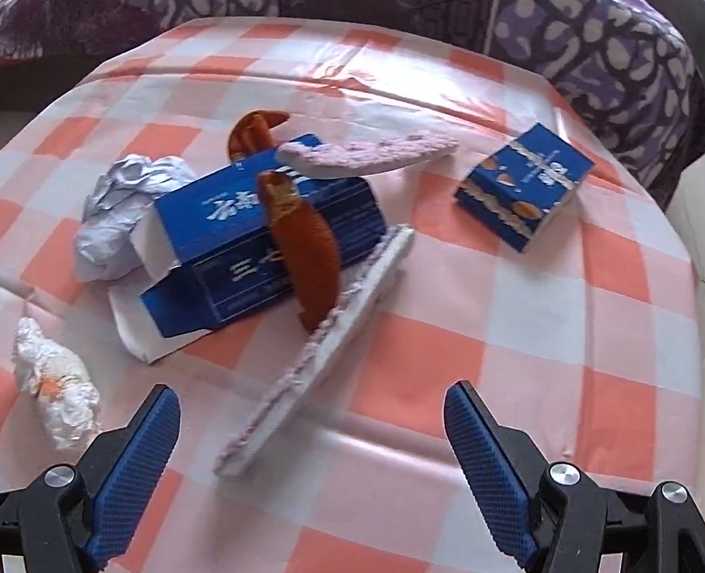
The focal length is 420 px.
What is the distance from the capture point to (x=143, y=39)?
20.56 inches

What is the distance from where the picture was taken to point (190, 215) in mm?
203

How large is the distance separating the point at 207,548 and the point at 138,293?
134mm

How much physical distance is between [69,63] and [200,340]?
2.528ft

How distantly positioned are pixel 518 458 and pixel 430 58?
39.0 centimetres

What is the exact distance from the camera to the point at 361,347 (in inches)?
7.93

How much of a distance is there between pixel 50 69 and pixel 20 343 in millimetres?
827

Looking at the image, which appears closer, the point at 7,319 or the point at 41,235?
the point at 7,319

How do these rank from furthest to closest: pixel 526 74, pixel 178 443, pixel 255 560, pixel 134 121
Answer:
pixel 526 74 > pixel 134 121 > pixel 178 443 > pixel 255 560

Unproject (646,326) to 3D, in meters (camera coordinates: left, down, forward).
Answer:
(-0.181, 0.024, 0.211)

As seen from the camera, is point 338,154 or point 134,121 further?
point 134,121

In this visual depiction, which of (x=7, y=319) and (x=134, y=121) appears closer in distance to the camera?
(x=7, y=319)

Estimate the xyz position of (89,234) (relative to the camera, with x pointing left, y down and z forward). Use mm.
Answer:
(137, -27, 188)

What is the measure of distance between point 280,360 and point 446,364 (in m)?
0.08

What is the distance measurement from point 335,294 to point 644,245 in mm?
230

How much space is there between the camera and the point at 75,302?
207 millimetres

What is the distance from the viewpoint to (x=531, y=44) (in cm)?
38.4

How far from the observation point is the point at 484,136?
0.954 feet

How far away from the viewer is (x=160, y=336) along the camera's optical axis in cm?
19.7

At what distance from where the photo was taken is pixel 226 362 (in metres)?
0.19

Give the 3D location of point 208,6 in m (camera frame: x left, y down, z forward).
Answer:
(0.190, -0.390, 0.464)

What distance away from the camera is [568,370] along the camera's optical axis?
0.20m

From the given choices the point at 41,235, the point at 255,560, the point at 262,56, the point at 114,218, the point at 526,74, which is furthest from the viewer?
the point at 526,74
